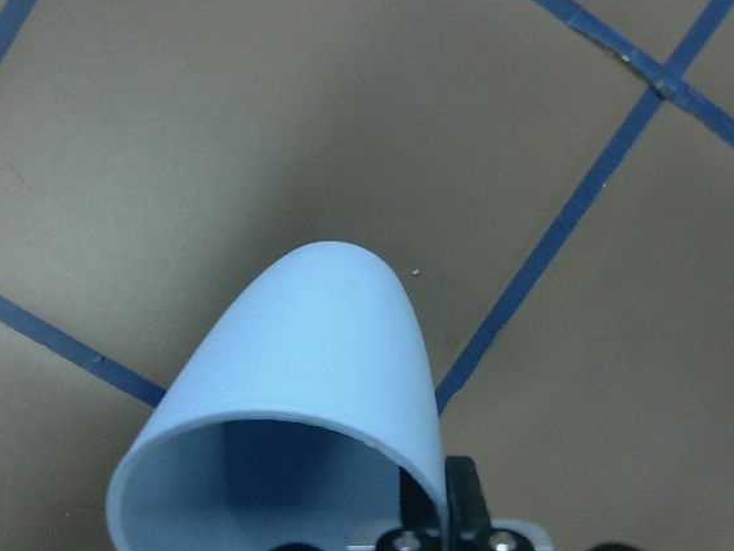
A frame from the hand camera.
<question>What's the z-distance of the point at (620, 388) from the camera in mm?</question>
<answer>278 millimetres</answer>
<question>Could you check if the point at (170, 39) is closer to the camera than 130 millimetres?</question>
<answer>No</answer>
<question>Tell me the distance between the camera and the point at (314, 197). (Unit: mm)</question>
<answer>262 millimetres</answer>
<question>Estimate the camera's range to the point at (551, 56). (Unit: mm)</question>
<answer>257 millimetres</answer>
